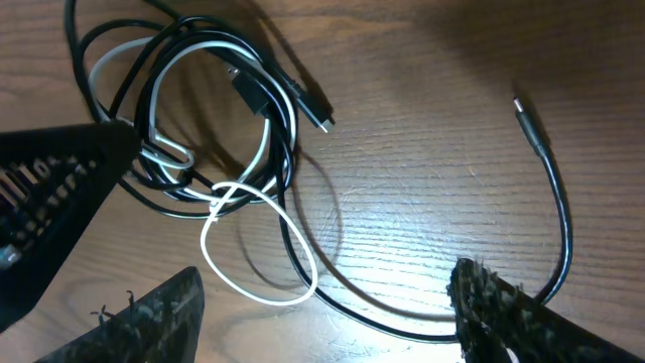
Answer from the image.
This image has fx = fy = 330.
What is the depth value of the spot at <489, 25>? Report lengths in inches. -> About 6.3 inches
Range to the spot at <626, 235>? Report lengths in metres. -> About 0.154 metres
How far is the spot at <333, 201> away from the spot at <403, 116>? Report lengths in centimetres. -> About 6.7 centimetres
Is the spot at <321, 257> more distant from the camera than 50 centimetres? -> No
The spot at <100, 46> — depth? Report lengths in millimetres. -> About 263 millimetres
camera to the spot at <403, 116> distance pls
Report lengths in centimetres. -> About 18.3 centimetres
